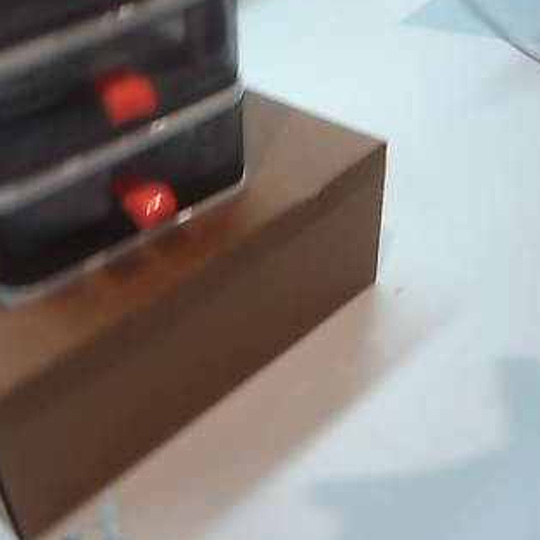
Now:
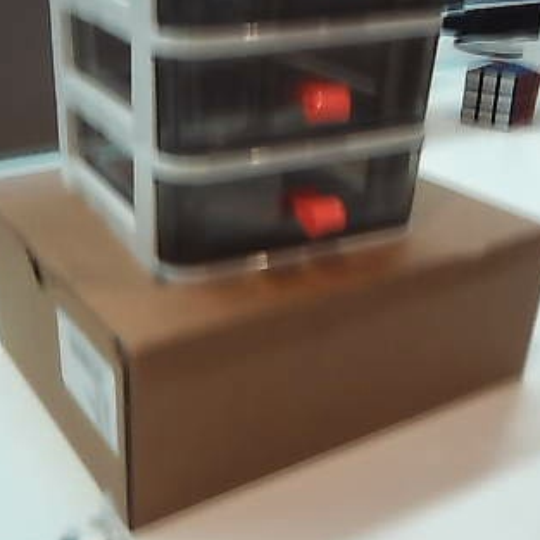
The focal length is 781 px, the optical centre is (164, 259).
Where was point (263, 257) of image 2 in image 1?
[100, 255]
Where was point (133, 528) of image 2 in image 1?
out of view
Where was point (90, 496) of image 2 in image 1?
out of view
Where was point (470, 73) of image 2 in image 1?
out of view
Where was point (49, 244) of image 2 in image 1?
out of view
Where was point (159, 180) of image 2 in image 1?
out of view
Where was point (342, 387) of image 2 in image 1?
[203, 350]
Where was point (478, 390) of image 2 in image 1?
[333, 301]
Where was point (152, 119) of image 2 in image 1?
out of view
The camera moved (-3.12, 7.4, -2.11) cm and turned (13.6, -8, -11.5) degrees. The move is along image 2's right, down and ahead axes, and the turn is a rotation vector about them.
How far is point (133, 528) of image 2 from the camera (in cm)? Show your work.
In image 1: out of view, so can't triangulate
Depth ~ 31.7 cm
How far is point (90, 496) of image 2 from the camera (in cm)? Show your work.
In image 1: out of view, so can't triangulate
Depth ~ 34.1 cm
